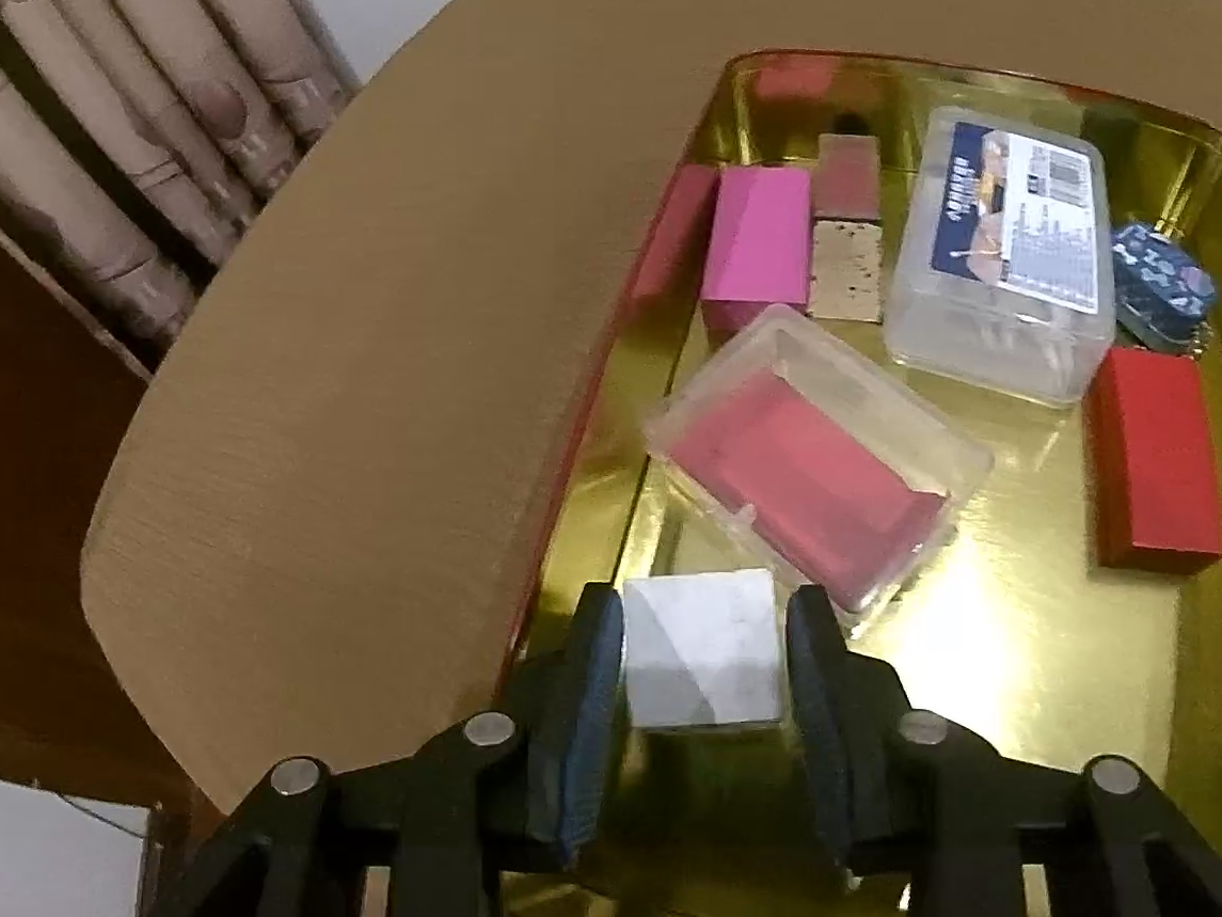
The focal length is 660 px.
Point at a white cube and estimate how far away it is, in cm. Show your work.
Pixel: (703, 652)
Edge pixels: (697, 573), (707, 726)
Size in the image = sqrt((707 - 697)^2 + (726 - 573)^2) = 153 px
Real size ≈ 2.9 cm
Distance = focal length * real size / size in the image = 660 * 2.9 / 153 = 12.5 cm
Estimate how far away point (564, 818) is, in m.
0.069
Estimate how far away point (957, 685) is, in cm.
14.0
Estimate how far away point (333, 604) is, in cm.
17.7
